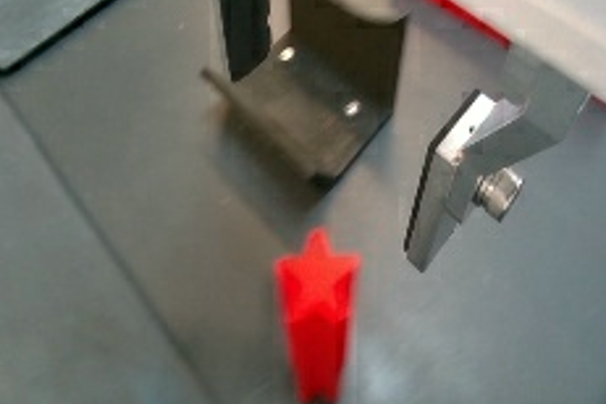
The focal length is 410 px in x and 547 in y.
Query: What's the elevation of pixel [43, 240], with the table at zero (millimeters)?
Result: Roughly 36 millimetres.
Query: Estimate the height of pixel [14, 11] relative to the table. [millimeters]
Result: Roughly 26 millimetres.
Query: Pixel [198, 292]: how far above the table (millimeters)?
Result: Roughly 0 millimetres.
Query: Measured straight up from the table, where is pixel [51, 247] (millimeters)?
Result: Roughly 35 millimetres.
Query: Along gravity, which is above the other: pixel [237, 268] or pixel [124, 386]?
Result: Pixel [124, 386].
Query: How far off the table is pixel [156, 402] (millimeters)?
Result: Roughly 34 millimetres.
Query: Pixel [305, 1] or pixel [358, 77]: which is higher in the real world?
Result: Pixel [305, 1].
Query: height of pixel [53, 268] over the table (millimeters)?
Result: Roughly 40 millimetres.
